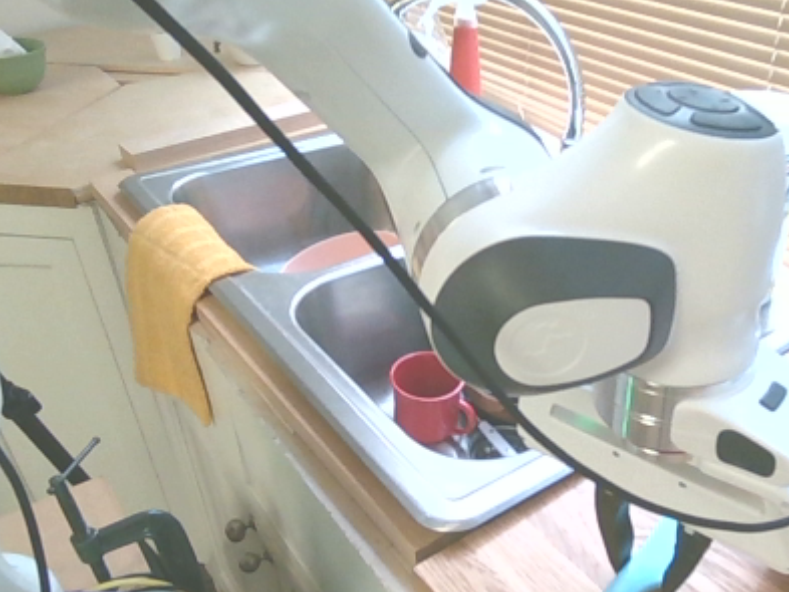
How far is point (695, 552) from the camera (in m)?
0.497
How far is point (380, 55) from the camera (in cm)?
37.3
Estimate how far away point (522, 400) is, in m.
0.517
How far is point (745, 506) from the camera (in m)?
0.439
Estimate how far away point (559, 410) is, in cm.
50.3
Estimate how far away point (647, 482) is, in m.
0.481
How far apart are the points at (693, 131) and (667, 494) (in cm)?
23.0
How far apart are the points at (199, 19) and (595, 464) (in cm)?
33.7
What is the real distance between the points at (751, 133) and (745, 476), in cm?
17.8
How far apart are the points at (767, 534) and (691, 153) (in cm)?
22.5
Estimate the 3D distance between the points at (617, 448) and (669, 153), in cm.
20.7
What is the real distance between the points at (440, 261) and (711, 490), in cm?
21.4
